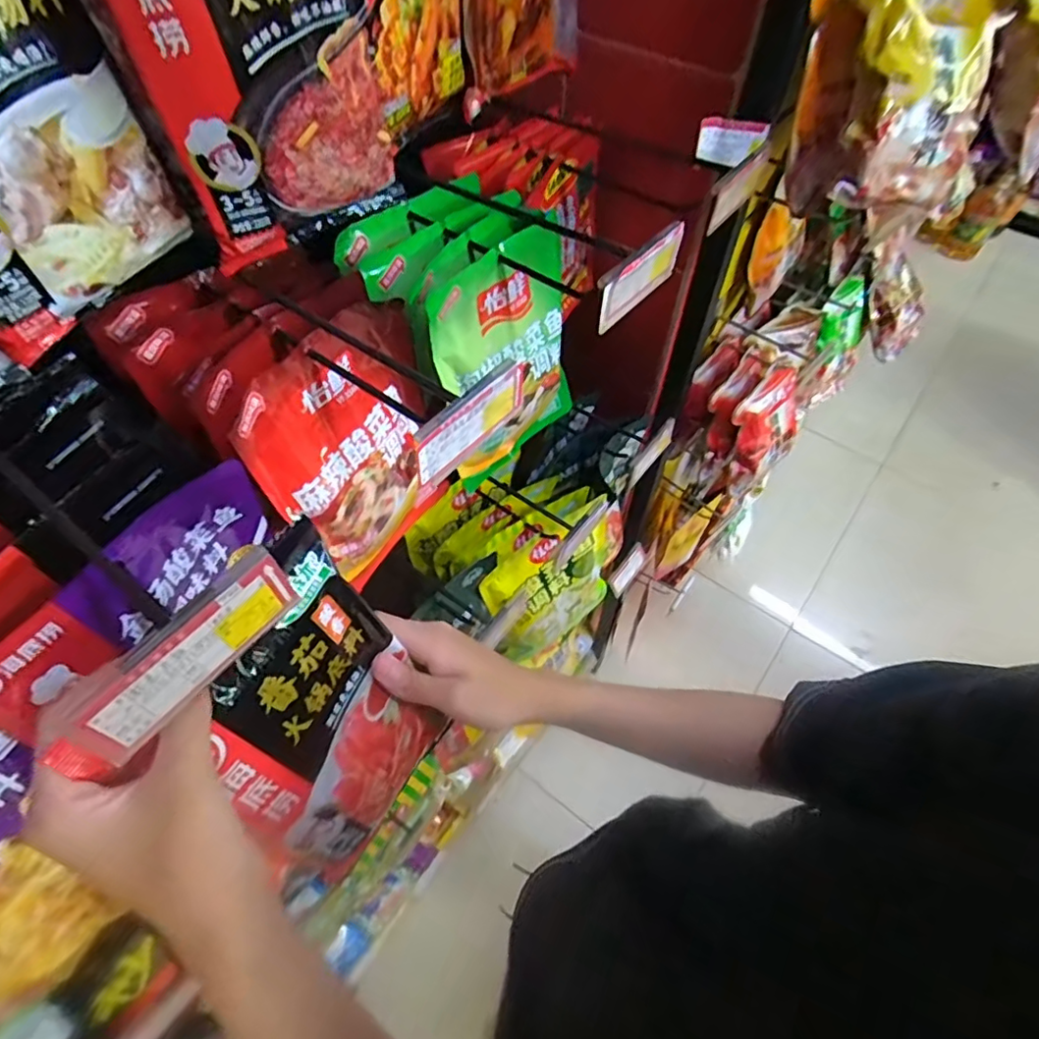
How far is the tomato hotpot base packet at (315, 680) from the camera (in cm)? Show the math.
Edges: (305, 521), (294, 881)
True span ≈ 22.6 cm
Span in the image = √((305 - 294)² + (881 - 521)²) = 360 px
Focal length ≈ 580 px
Distance from the camera = focal length · true span / span in the image = 580 · 22.6 / 360 = 36.4 cm
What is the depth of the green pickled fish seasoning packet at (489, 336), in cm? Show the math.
Edges: (535, 226), (468, 489)
True span ≈ 28.1 cm
Span in the image = √((535 - 468)² + (489 - 226)²) = 271 px
Distance from the camera = focal length · true span / span in the image = 580 · 28.1 / 271 = 60.1 cm
